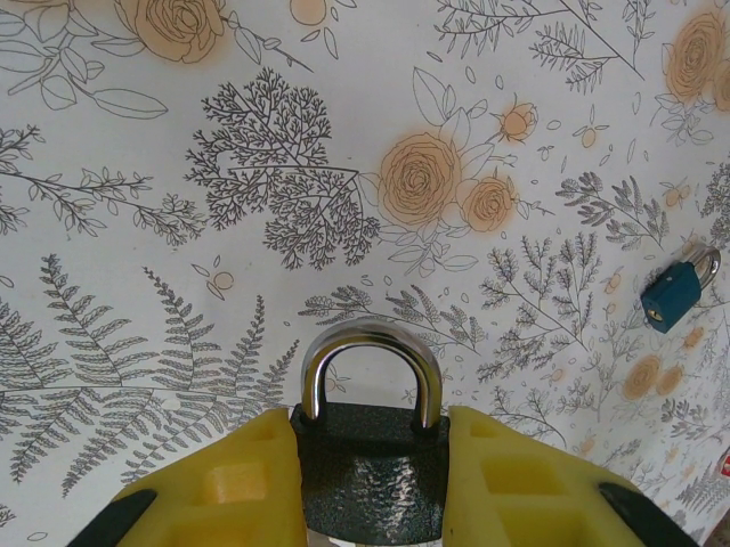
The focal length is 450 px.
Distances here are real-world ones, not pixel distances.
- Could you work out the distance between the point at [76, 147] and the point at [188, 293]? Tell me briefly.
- approx 0.061 meters
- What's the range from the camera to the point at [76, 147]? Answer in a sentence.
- That's 0.137 meters.
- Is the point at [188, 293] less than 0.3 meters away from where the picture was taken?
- Yes.
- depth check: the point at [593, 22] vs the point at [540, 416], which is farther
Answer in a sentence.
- It's the point at [540, 416].
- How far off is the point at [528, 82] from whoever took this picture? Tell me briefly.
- Depth: 0.196 meters.
